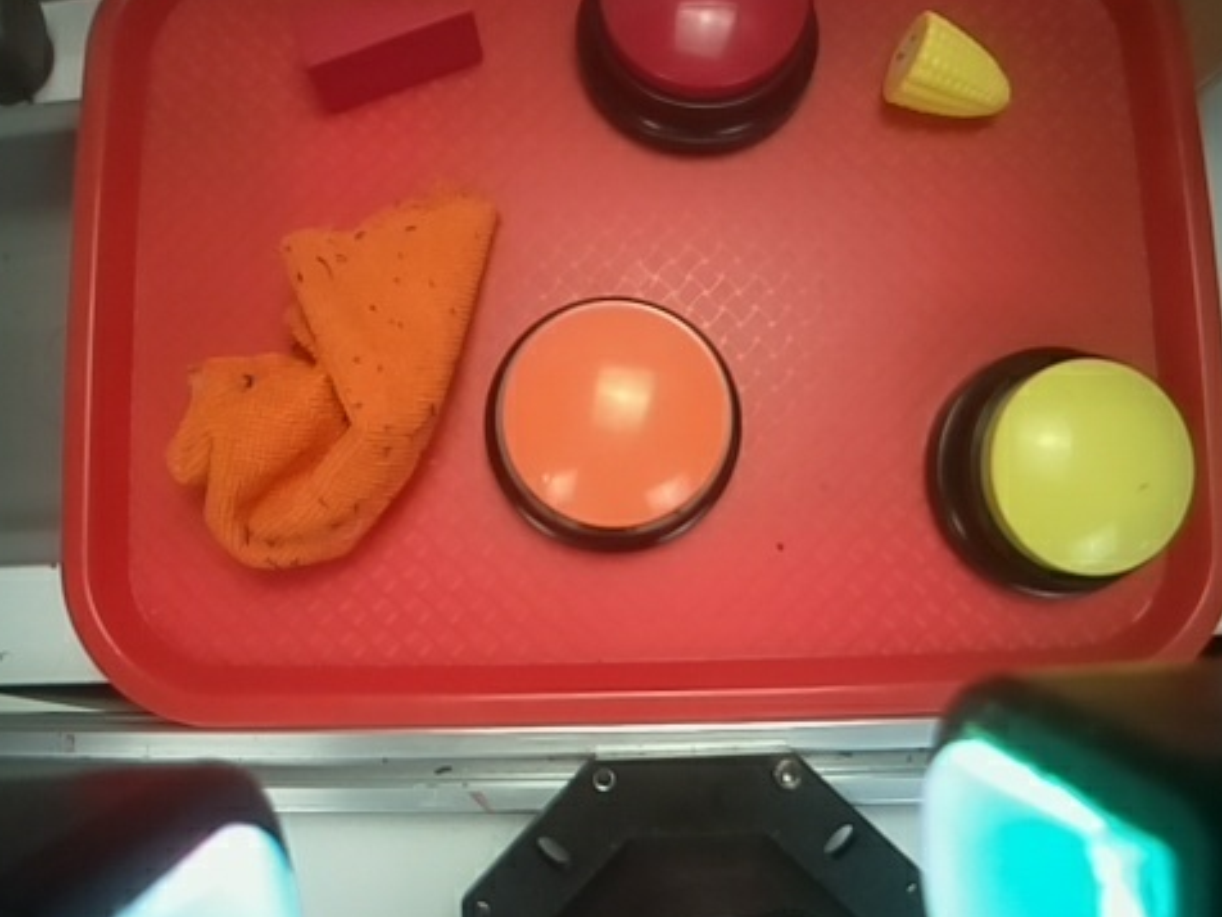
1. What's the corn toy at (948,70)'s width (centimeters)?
Somewhere near 3.1 centimeters.
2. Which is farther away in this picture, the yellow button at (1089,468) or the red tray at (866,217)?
That would be the red tray.
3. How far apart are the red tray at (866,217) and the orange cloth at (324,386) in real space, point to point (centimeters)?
My estimate is 20.2 centimeters.
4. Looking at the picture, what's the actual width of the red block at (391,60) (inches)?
roughly 1.2 inches
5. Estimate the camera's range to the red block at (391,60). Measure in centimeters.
29.4 centimeters from the camera.
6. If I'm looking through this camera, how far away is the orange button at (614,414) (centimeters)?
Roughly 26.6 centimeters from the viewpoint.
